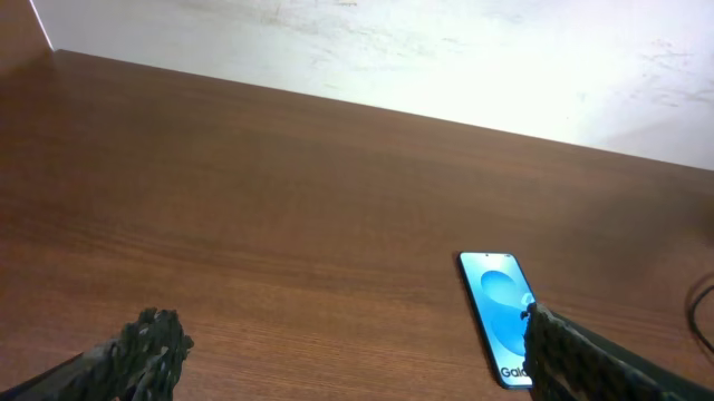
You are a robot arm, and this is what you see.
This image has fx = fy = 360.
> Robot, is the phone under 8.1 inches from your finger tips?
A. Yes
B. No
B. No
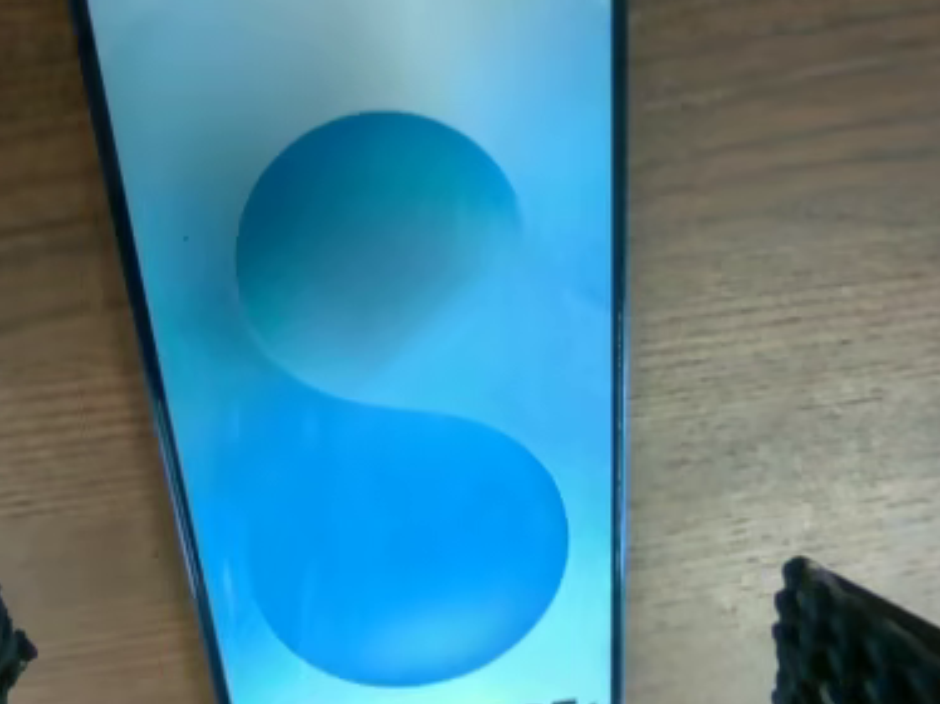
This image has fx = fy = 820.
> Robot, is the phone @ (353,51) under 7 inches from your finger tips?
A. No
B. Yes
B. Yes
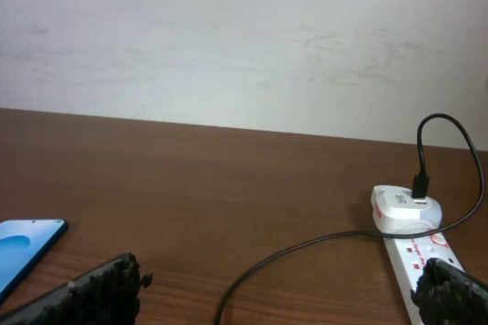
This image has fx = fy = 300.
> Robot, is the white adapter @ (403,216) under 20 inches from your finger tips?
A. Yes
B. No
A. Yes
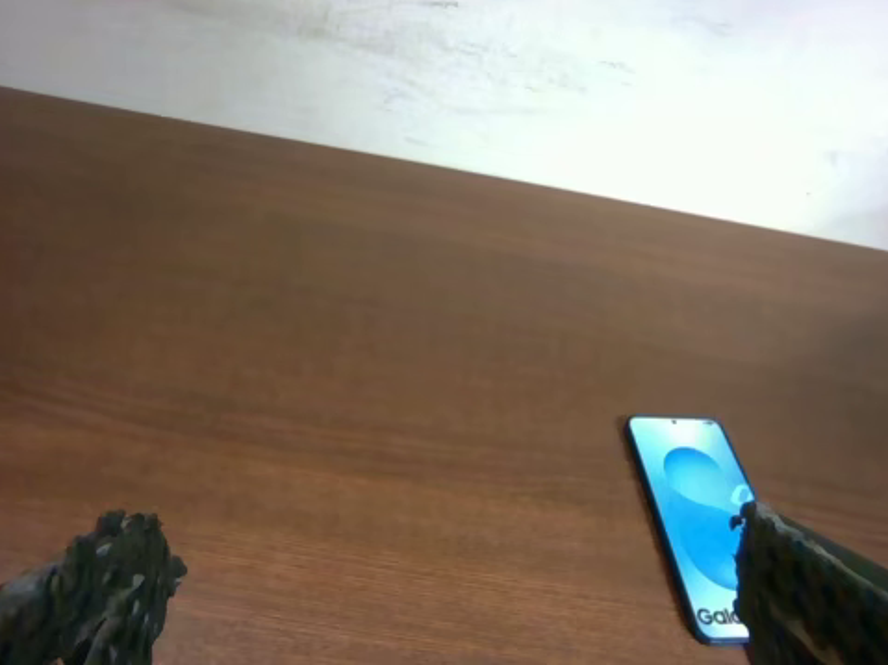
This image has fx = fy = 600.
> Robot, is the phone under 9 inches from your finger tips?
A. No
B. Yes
A. No
